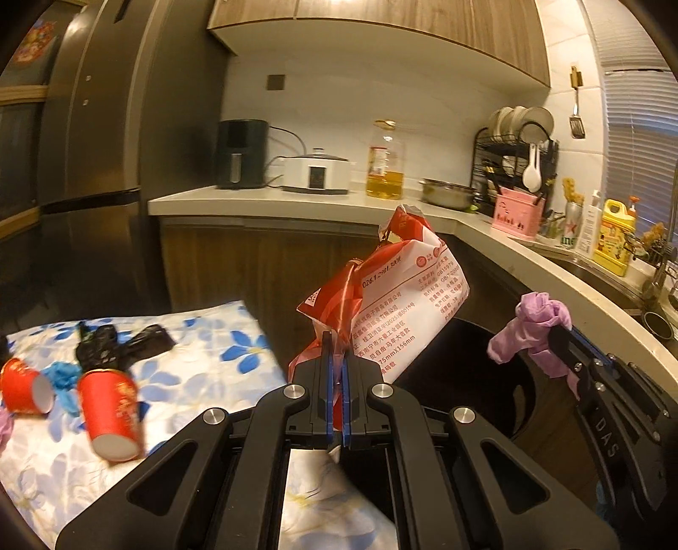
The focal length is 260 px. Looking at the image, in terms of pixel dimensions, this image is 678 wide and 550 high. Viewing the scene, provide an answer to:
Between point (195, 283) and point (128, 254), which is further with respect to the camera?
point (195, 283)

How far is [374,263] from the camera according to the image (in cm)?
12.8

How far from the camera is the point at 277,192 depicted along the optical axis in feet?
2.941

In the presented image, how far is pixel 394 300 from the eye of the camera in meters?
0.138

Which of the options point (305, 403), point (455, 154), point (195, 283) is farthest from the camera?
point (455, 154)

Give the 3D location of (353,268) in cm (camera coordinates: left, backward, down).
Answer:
(-0.8, -12.1, -0.4)

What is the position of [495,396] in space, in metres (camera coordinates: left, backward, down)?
(-0.217, -0.284, 0.164)

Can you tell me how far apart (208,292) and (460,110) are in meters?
1.455

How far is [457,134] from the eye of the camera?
111.9cm

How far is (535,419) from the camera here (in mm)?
320

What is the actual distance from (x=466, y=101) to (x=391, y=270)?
1454 millimetres

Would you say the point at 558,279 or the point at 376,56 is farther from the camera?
the point at 376,56

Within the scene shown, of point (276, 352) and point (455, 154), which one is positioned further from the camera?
point (455, 154)

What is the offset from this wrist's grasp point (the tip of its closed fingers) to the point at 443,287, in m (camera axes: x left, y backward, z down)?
(-0.062, -0.015, -0.029)

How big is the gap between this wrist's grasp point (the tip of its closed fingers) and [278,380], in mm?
237

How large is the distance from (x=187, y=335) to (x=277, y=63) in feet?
4.302

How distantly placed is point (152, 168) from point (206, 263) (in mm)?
390

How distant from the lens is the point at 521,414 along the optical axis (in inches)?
8.38

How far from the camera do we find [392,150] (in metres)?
0.966

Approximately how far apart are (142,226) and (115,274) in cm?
19.6

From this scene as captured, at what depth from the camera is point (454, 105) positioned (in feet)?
3.457

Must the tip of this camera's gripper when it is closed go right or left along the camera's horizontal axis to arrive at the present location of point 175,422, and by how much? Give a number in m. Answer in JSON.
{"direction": "left", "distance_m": 0.178}

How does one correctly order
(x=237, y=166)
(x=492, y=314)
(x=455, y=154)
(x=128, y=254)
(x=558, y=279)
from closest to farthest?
(x=558, y=279) → (x=492, y=314) → (x=128, y=254) → (x=237, y=166) → (x=455, y=154)

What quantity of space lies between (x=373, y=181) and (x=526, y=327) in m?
0.967

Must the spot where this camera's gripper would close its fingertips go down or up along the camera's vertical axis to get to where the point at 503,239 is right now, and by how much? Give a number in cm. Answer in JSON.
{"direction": "up", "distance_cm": 12.8}

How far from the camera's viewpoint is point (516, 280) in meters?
0.454

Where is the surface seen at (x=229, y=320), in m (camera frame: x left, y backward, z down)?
(0.195, -0.442, 0.079)
